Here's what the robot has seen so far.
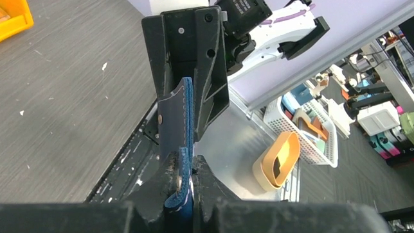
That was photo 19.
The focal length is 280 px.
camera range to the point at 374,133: 4495 mm
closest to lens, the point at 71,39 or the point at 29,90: the point at 29,90
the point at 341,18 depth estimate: 765 mm
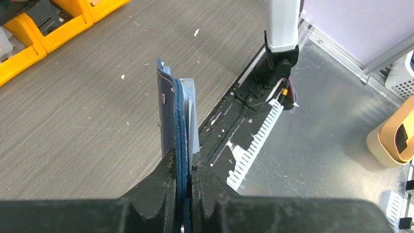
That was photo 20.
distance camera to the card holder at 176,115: 114 mm
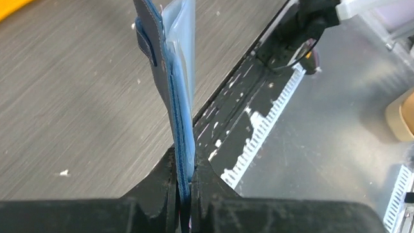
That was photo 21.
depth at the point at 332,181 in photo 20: 655 mm
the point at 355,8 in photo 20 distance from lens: 777 mm
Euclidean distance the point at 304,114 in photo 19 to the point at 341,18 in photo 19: 446 mm
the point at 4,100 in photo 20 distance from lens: 468 mm
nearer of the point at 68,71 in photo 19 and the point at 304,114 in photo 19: the point at 68,71 in photo 19
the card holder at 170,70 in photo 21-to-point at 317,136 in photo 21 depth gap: 488 mm
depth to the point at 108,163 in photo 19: 562 mm
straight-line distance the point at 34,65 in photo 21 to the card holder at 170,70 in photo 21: 385 mm
